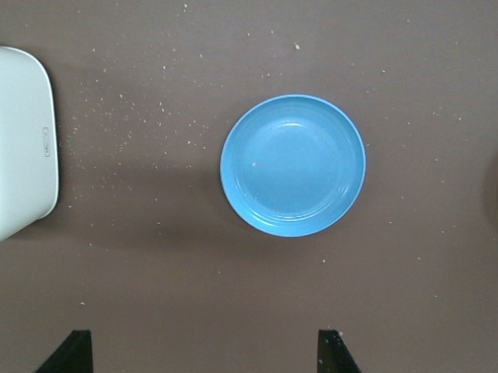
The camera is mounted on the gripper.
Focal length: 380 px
<question>Ignore everything else; how wide is the blue plate? I need it in m.</question>
<answer>0.197 meters</answer>
<question>Distance of the blue plate from the lens? I need it in m.</question>
<answer>0.535 meters</answer>
